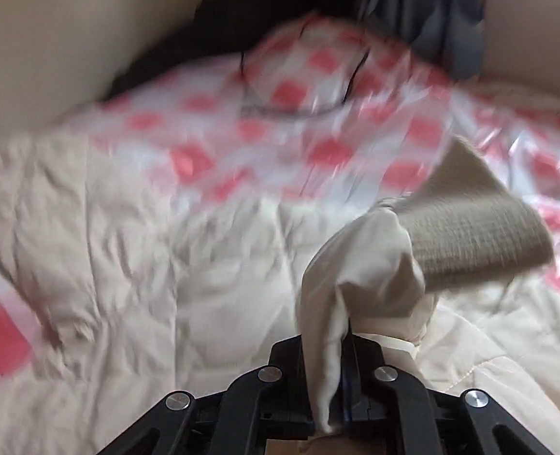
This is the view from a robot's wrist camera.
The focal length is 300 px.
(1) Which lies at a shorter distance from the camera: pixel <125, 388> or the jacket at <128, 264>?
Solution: In this photo, of pixel <125, 388> and the jacket at <128, 264>, the one closer to the camera is pixel <125, 388>.
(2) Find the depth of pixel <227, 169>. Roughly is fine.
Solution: Measured from the camera, pixel <227, 169> is 0.40 m away.
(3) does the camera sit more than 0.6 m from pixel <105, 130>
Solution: Nope
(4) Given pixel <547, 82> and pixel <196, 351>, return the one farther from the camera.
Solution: Of the two, pixel <547, 82> and pixel <196, 351>, the farther is pixel <547, 82>.
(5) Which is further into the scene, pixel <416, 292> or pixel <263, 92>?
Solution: As for pixel <416, 292> and pixel <263, 92>, the farther away is pixel <263, 92>.
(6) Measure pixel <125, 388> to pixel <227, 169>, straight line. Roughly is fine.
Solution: Taking depth into account, pixel <125, 388> and pixel <227, 169> are 0.30 m apart.
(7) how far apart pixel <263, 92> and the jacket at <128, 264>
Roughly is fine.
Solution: distance from pixel <263, 92> to the jacket at <128, 264> is roughly 0.37 m
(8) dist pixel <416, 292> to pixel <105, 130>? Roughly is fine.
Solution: From pixel <416, 292> to pixel <105, 130> it is 0.43 m.
